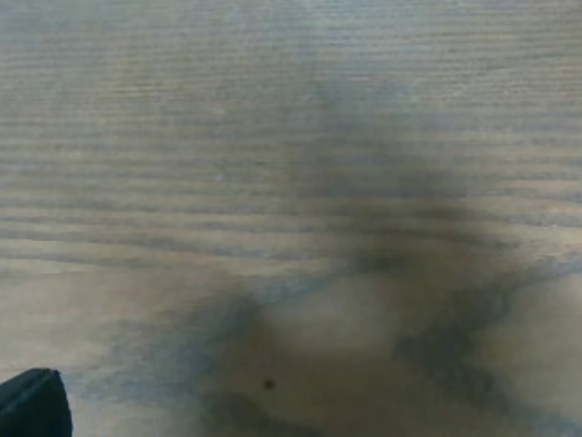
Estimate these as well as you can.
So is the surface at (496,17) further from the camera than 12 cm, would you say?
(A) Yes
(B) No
A
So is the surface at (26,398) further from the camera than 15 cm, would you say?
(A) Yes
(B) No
B
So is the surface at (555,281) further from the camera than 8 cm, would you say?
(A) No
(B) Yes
B
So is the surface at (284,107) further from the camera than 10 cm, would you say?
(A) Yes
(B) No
A
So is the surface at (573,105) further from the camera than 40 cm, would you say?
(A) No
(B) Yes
A
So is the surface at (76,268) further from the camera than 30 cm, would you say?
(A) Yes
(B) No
B
